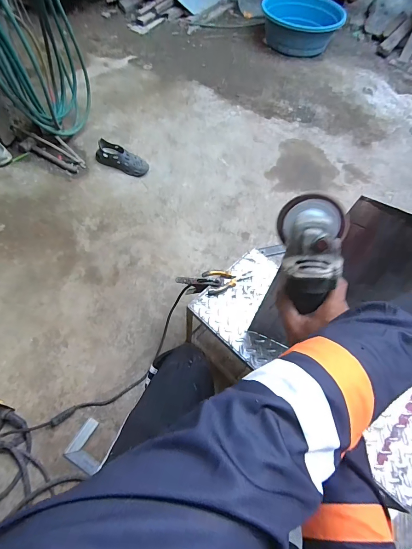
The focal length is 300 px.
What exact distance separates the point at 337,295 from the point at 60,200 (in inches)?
54.43

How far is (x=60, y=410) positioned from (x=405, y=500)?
943 mm

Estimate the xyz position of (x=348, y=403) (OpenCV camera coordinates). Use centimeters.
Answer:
(10.1, 9.2, 21.1)

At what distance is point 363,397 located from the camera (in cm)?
21.8

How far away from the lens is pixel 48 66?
1.527m

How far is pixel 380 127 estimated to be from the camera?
1911mm

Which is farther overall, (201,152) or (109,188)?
(201,152)

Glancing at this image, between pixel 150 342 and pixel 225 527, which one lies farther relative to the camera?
pixel 150 342

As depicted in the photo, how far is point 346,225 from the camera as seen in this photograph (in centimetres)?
41.3

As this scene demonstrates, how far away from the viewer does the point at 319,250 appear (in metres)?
0.370

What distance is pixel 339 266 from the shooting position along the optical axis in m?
0.368

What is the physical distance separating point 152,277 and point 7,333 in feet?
1.809

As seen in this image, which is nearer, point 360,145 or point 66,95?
point 66,95

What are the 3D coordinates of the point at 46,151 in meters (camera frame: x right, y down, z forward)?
(-0.828, -0.641, 1.550)

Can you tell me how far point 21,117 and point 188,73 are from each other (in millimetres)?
1211

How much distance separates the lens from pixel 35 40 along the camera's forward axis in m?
1.481

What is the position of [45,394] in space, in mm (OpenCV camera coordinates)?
(-515, 385, 959)

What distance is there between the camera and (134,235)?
4.379ft

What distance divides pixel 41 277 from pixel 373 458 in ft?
3.965

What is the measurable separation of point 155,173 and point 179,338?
904 mm

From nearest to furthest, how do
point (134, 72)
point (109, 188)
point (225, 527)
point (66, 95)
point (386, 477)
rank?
point (225, 527)
point (386, 477)
point (109, 188)
point (66, 95)
point (134, 72)

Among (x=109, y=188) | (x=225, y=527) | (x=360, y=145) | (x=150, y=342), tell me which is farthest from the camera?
(x=360, y=145)

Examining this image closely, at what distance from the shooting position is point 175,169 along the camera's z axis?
1.601 meters
